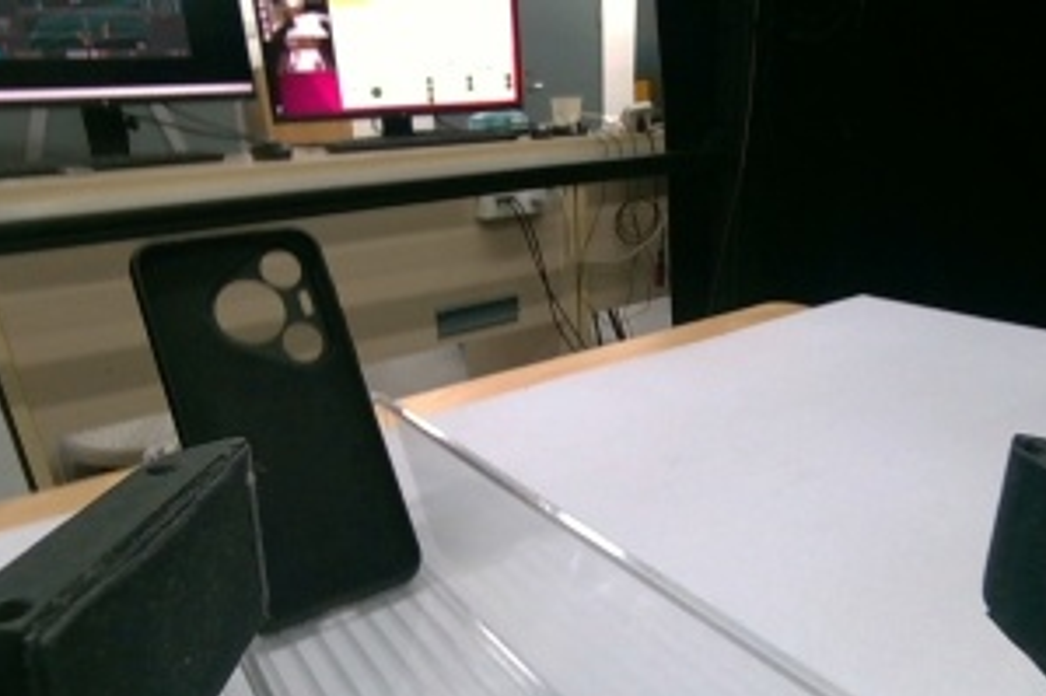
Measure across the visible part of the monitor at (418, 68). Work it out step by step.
Real size ≈ 59.6 cm
Edge pixels: (264, 68), (519, 68)
Size in the image = 519 − 264 = 255 px
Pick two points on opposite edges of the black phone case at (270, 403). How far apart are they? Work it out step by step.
Real size ≈ 16.2 cm
Edge pixels: (216, 241), (337, 602)
Size in the image = √((337 − 216)² + (602 − 241)²) = 381 px
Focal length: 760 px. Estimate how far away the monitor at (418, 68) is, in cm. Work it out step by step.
Depth = focal length × real size / size in the image = 760 × 59.6 / 255 = 177.6 cm
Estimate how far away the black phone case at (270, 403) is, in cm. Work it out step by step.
Depth = focal length × real size / size in the image = 760 × 16.2 / 381 = 32.3 cm
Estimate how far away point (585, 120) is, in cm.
195.3
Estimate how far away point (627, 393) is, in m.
0.533
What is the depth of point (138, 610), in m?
0.066
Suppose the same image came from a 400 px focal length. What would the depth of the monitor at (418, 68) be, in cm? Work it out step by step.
Depth = focal length × real size / size in the image = 400 × 59.6 / 255 = 93.5 cm
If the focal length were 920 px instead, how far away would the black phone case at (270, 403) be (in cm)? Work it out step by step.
Depth = focal length × real size / size in the image = 920 × 16.2 / 381 = 39.1 cm
